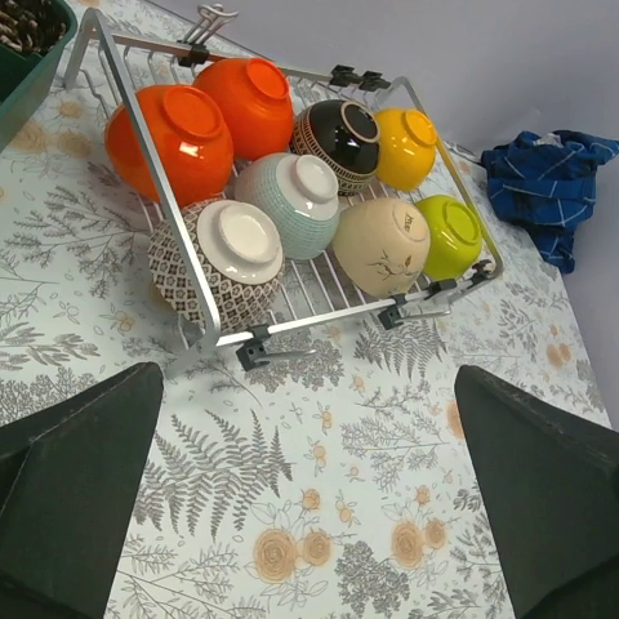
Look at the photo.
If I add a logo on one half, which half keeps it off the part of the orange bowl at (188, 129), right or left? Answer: right
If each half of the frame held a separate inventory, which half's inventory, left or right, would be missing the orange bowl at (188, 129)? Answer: right
